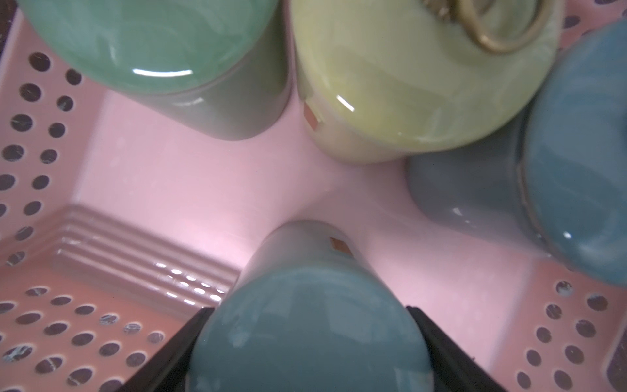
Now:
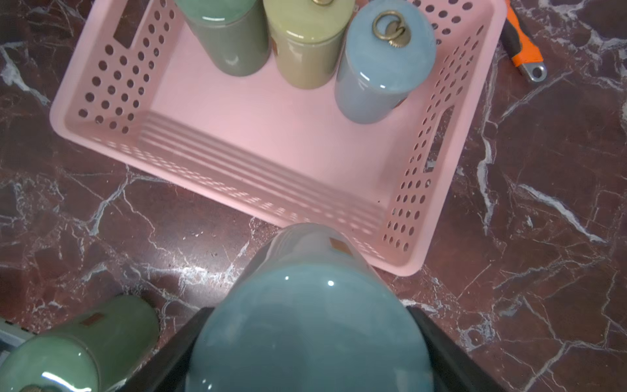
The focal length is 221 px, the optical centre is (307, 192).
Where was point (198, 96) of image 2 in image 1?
[157, 176]
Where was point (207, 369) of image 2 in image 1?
on the gripper
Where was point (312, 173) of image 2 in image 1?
hidden
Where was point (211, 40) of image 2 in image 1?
[156, 109]
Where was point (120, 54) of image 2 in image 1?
out of view
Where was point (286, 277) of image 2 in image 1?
moved
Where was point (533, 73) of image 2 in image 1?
out of view
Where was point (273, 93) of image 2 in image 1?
[295, 170]
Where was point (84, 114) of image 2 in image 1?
out of view
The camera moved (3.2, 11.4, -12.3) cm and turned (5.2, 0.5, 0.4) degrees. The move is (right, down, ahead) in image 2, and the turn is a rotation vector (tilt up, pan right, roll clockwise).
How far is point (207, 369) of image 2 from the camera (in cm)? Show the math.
Match in image 1: it moves with the camera, so can't triangulate
Depth by eye ≈ 6.5 cm
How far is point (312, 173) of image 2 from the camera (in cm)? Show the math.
Match in image 1: hidden, so can't triangulate
Depth by eye ≈ 27.2 cm
